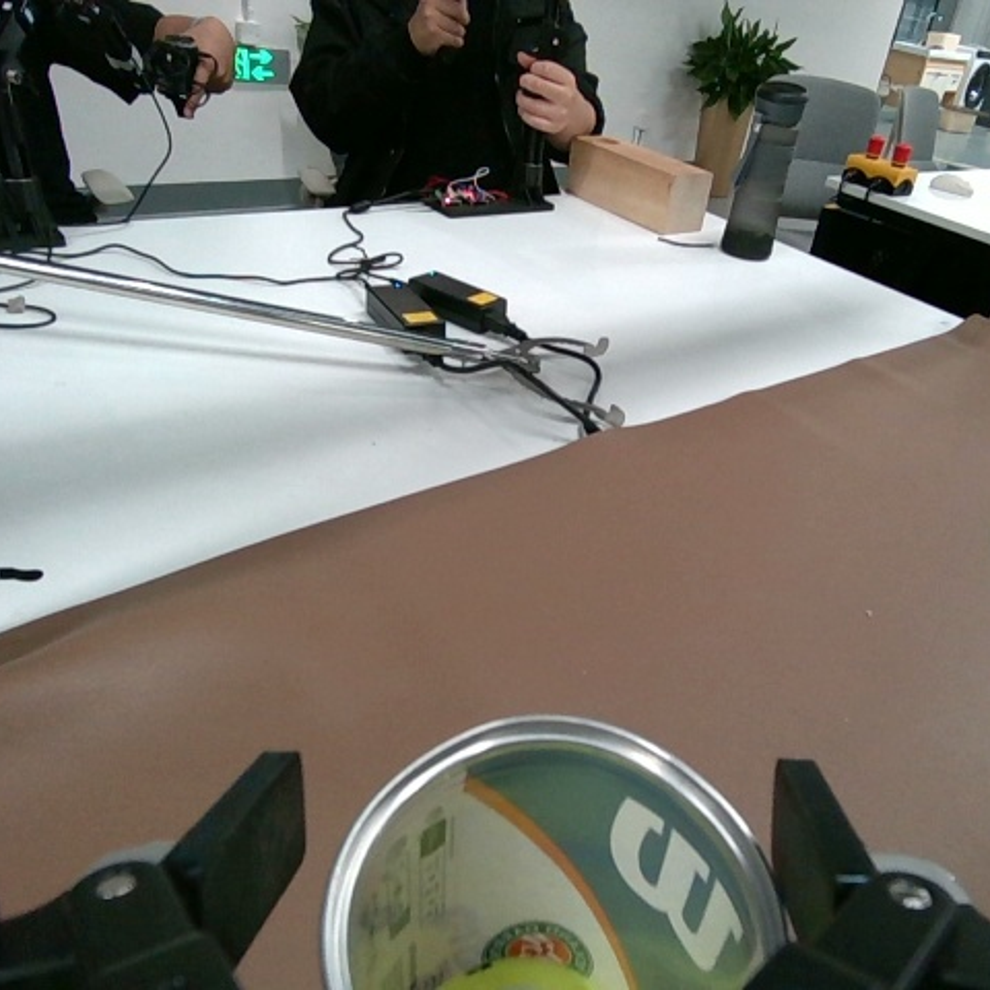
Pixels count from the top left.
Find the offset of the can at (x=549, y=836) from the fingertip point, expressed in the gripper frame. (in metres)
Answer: Right by 0.00 meters, down by 0.01 meters, forward by 0.01 meters.
